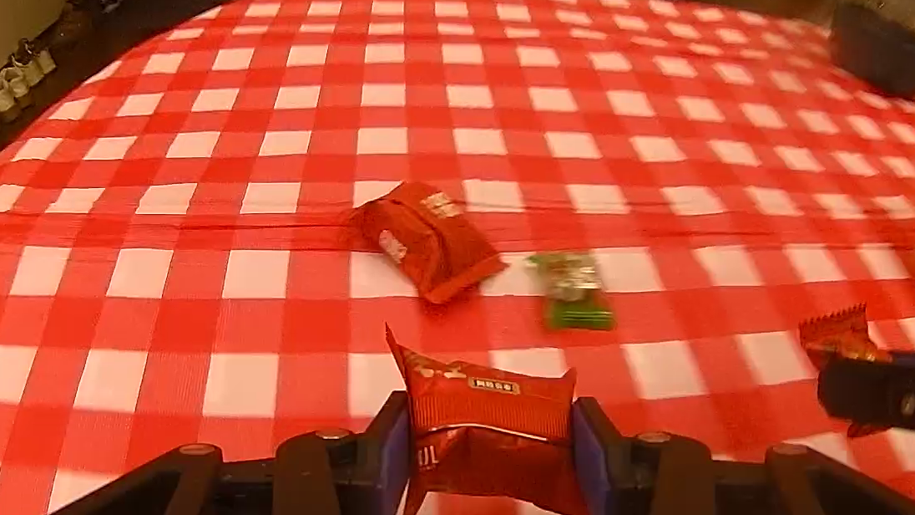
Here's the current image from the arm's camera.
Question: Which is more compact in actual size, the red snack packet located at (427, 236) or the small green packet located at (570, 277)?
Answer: The small green packet

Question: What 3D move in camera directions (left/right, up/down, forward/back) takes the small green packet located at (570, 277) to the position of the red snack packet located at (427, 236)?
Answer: Left: 5.9cm; up: 1.7cm; back: 0.1cm

